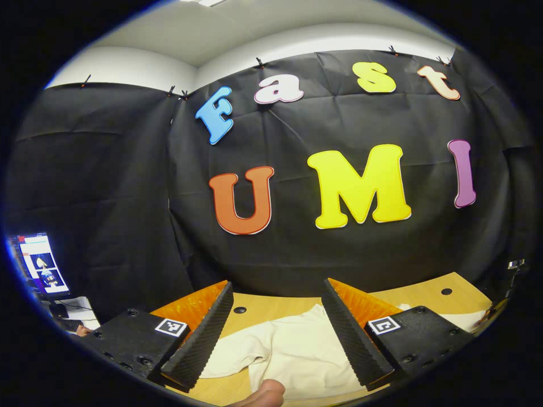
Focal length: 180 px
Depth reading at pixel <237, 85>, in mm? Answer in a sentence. It's roughly 727 mm from the lens.
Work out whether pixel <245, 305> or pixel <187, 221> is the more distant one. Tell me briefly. Pixel <187, 221>.
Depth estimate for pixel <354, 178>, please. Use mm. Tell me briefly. About 523 mm.
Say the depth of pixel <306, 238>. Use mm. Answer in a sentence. The camera is 598 mm from pixel <306, 238>.
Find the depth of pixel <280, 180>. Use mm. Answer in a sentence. I'd say 634 mm.
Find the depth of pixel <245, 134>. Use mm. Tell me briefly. Close to 704 mm.
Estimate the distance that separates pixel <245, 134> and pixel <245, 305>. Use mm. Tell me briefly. Looks like 791 mm.
